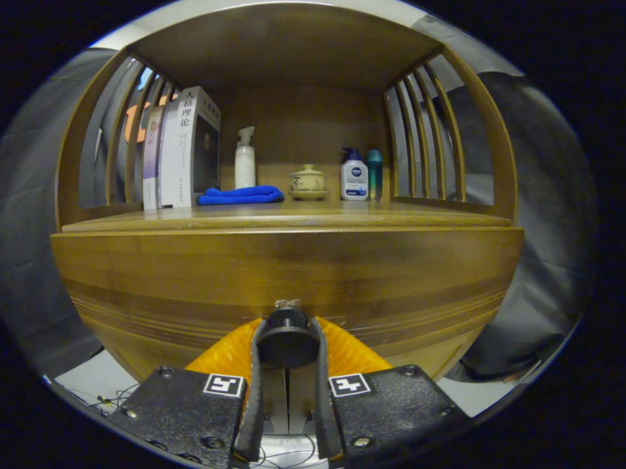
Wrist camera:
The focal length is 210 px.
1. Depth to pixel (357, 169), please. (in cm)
Close to 43.6 centimetres.
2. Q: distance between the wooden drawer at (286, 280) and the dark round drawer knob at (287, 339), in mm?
Roughly 45 millimetres in a straight line.
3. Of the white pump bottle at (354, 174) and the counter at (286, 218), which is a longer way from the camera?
It's the white pump bottle.
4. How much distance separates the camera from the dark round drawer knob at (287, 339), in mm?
The depth is 96 millimetres.
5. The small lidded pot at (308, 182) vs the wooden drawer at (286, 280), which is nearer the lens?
The wooden drawer.
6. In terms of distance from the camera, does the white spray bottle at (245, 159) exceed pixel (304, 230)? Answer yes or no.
Yes
